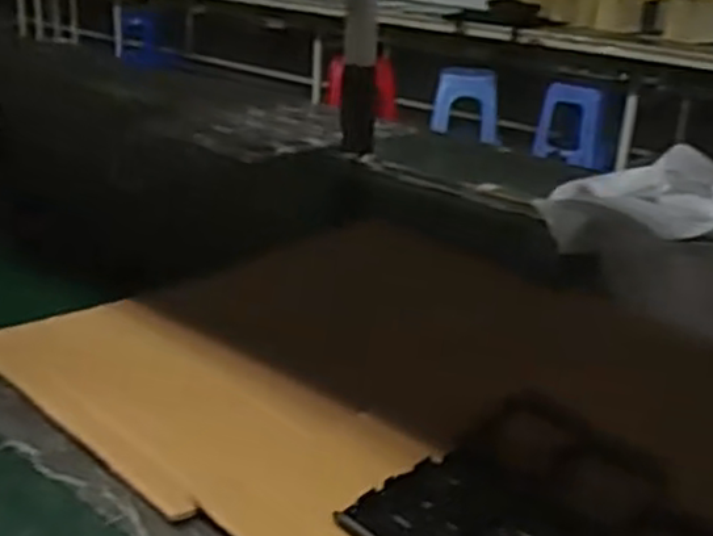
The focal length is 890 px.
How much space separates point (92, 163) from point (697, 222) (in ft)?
2.98

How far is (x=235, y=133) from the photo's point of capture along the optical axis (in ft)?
5.53

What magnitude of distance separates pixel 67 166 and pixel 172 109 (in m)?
0.49

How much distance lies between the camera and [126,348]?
852 mm

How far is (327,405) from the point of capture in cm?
76.0

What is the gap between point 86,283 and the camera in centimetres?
124.4

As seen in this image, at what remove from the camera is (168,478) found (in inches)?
26.50

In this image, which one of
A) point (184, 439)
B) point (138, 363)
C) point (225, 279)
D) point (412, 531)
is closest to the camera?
point (412, 531)

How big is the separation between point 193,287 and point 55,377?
0.21 meters

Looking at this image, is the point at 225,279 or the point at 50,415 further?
the point at 225,279

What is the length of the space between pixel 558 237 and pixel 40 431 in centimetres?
74.6

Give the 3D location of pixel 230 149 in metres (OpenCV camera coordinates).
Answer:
(-0.227, -0.213, 1.634)

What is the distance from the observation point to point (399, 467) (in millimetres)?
687

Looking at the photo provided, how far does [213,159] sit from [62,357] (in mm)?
841

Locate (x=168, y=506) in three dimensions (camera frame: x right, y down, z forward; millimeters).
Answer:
(-135, 173, 646)

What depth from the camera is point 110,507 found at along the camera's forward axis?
0.66 m

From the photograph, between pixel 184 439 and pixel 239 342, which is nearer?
pixel 184 439

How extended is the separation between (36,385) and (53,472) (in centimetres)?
13.0

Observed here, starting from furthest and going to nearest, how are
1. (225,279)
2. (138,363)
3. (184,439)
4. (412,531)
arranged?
(225,279) → (138,363) → (184,439) → (412,531)

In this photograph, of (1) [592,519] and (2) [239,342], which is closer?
(1) [592,519]

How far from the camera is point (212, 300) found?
0.95 metres

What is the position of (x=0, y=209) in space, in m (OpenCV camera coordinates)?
(-0.441, -0.071, 1.128)

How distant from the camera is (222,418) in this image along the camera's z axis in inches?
29.27
